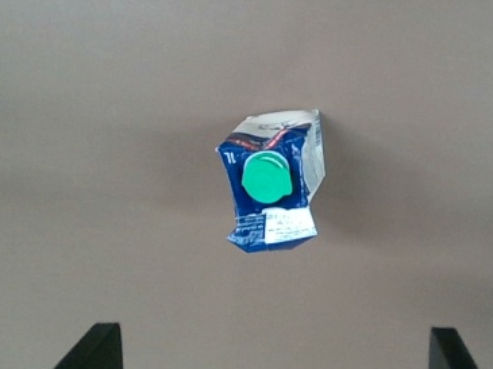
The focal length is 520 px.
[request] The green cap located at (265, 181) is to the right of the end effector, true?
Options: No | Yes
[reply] No
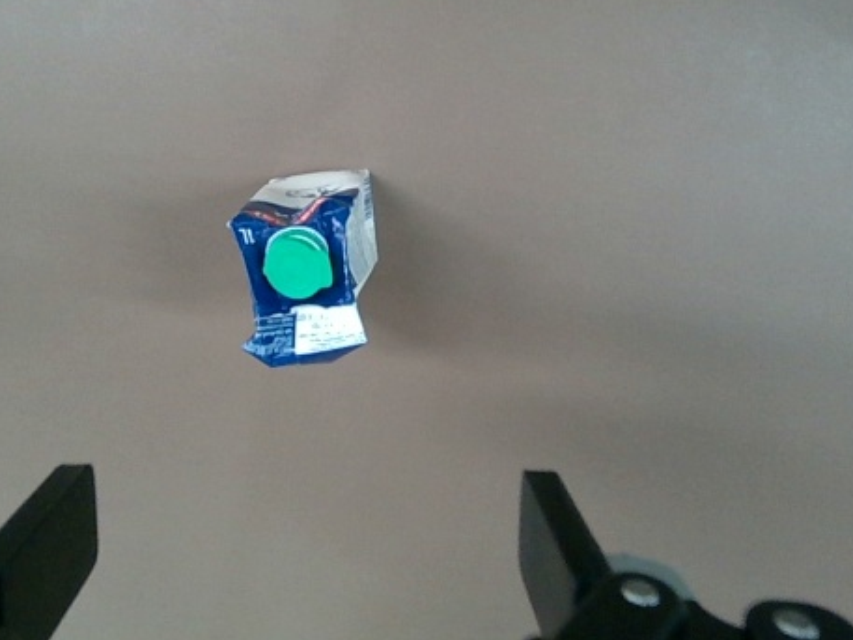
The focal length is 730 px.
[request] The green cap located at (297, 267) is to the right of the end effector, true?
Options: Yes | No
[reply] No
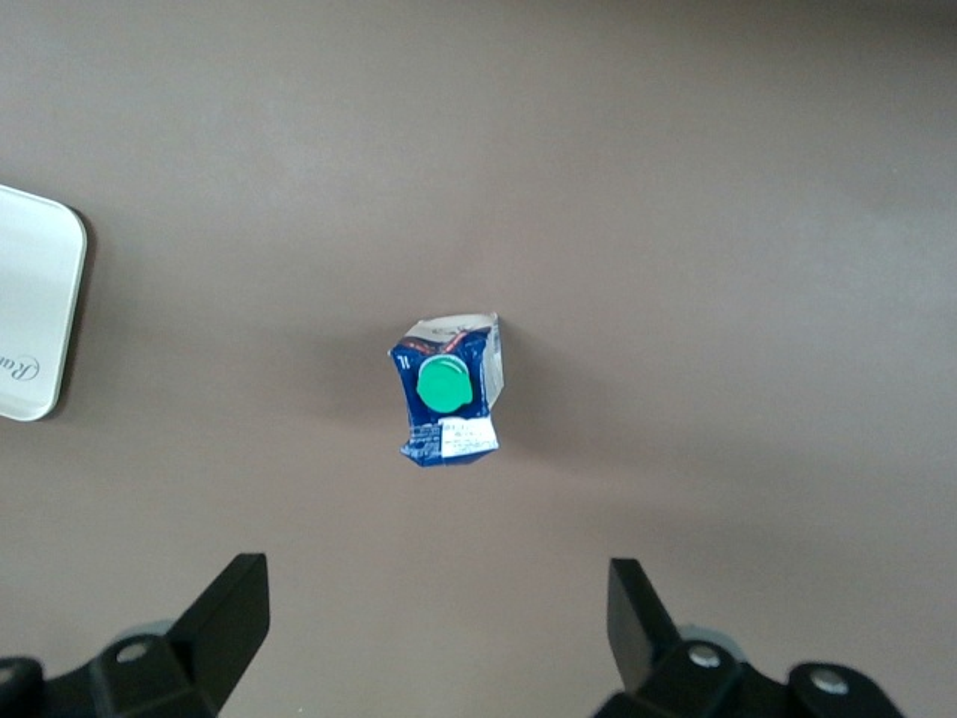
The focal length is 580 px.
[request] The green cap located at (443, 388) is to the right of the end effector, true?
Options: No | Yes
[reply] No
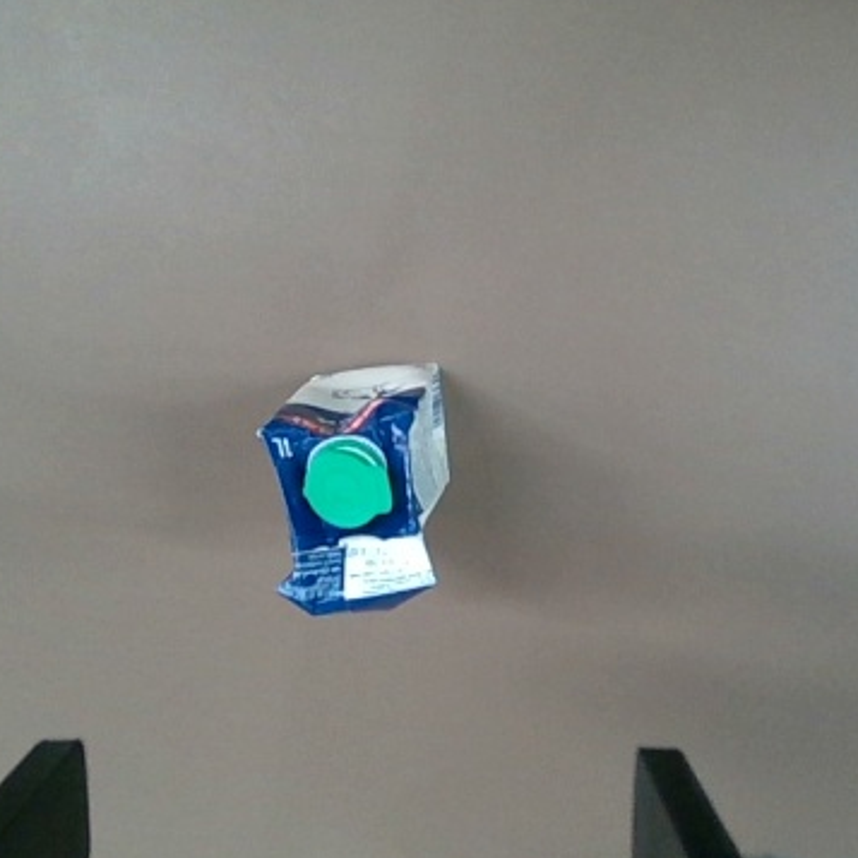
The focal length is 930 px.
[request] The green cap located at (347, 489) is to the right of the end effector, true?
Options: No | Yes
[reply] No
